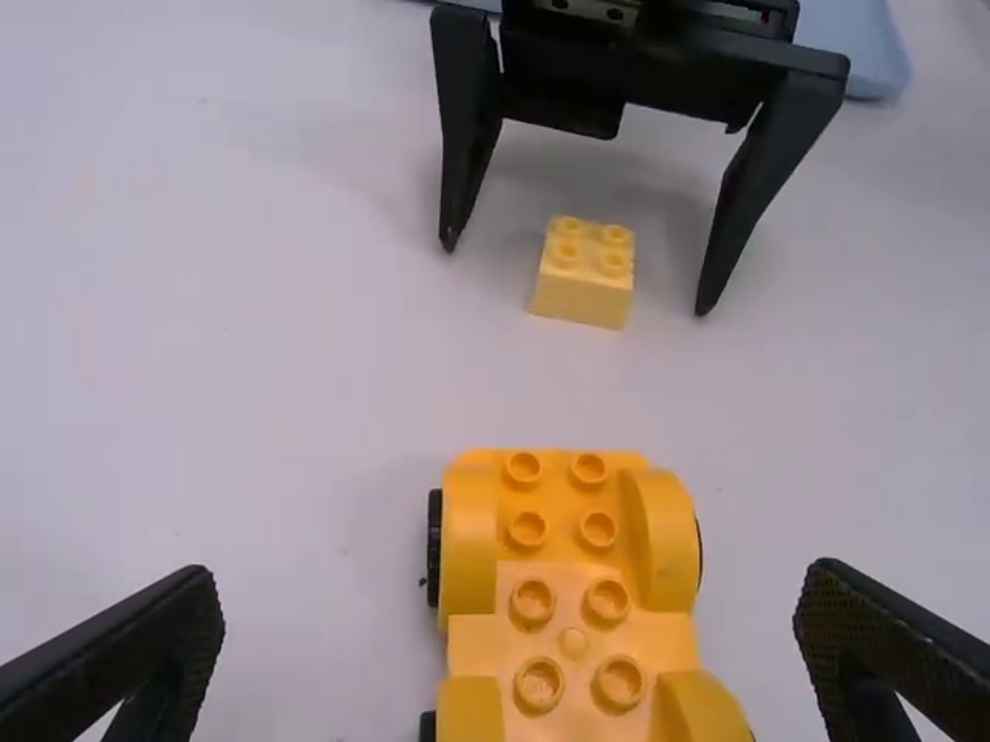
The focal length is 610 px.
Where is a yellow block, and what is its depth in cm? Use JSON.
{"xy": [568, 586], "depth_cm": 13.0}
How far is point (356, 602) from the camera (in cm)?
14.5
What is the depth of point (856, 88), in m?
0.367
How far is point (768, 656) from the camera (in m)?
0.147
